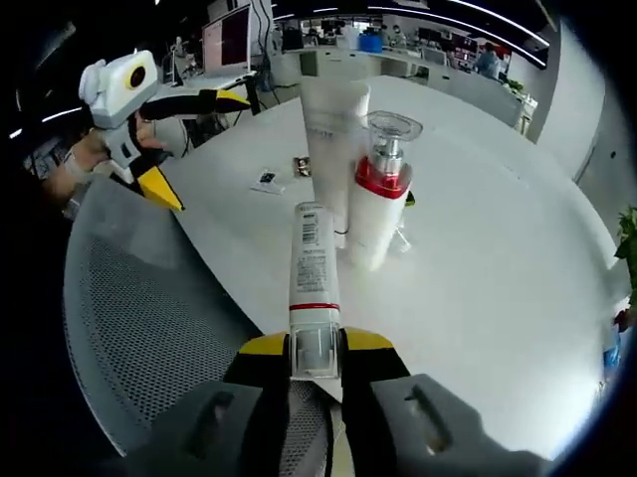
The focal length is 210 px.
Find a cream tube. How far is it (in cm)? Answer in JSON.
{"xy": [315, 308], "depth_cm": 10.8}
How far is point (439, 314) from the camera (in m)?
0.194
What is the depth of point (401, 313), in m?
0.201
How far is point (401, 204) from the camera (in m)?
0.147
